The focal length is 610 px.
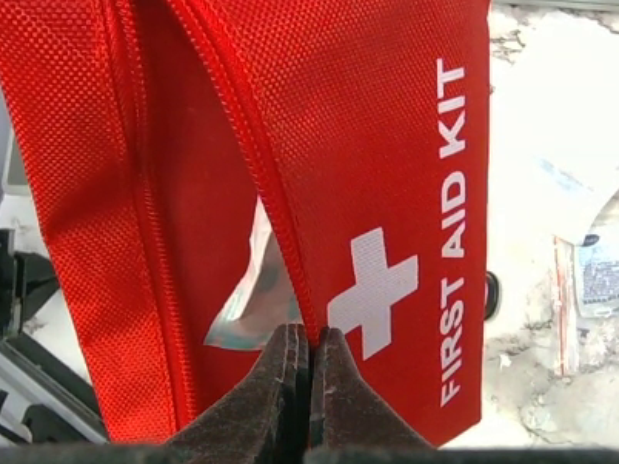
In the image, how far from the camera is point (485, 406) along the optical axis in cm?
34.7

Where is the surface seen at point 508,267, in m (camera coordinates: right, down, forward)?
(0.118, 0.021, 0.353)

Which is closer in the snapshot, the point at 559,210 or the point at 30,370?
the point at 559,210

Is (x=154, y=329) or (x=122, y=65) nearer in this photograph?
(x=122, y=65)

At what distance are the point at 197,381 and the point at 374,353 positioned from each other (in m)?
0.050

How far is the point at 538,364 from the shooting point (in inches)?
13.27

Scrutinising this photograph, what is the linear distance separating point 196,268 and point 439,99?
7.7cm

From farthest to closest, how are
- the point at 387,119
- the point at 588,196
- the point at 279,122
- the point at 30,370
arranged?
1. the point at 30,370
2. the point at 588,196
3. the point at 387,119
4. the point at 279,122

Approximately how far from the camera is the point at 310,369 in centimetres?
11.1

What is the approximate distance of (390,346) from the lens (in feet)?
0.550

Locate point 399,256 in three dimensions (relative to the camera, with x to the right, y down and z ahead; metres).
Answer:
(0.024, 0.007, 0.159)

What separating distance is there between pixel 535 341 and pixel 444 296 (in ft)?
0.609

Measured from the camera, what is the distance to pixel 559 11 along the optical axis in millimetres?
361

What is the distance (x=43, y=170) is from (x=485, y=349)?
0.930ft

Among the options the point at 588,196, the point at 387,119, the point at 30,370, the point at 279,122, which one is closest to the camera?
the point at 279,122

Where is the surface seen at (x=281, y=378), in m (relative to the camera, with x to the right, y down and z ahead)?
(-0.005, 0.025, 0.104)

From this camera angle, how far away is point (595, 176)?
13.19 inches

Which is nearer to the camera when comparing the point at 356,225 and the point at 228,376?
the point at 356,225

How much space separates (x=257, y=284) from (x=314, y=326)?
0.038m

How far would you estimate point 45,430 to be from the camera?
0.511 meters

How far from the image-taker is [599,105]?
34.1cm

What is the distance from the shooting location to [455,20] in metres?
0.154

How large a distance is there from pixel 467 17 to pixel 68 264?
0.394 feet
